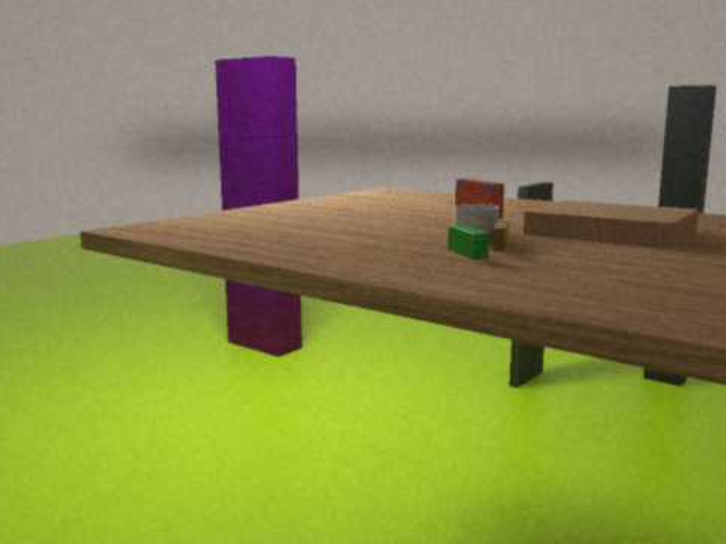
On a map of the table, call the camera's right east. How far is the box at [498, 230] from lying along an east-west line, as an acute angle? 75°
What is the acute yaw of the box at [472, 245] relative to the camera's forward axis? 19°
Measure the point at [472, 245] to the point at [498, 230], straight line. 3 inches
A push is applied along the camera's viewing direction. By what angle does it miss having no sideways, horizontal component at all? 77°
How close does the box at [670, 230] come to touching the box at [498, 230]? 3 inches
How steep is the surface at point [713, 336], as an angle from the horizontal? 0°
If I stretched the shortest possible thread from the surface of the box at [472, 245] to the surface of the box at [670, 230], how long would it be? 6 inches
